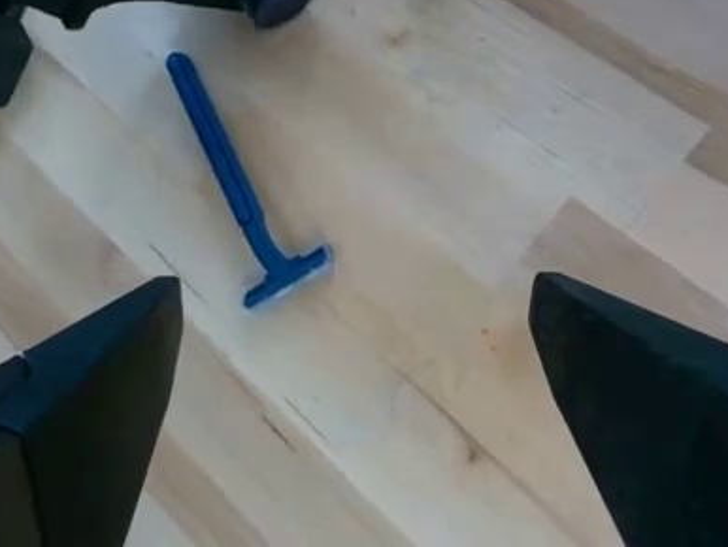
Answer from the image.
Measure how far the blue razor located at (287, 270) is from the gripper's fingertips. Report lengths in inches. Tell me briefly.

Around 5 inches to the blue razor located at (287, 270).

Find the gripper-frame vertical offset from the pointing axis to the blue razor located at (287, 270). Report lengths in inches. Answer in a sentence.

For the arm to point straight at the blue razor located at (287, 270), its up/down shift in gripper coordinates is 2 inches down.

